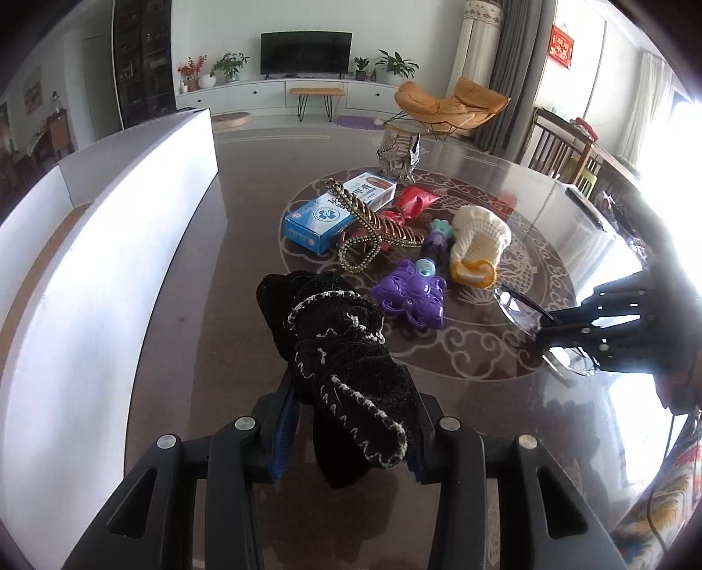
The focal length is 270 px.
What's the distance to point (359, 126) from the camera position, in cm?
Approx. 200.0 cm
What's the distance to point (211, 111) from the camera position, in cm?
Approx. 201.8 cm
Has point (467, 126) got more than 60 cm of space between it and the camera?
Yes
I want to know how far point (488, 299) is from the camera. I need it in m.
Approx. 0.224 m
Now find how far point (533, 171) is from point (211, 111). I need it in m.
Approx. 2.906 m
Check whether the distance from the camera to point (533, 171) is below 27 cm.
No
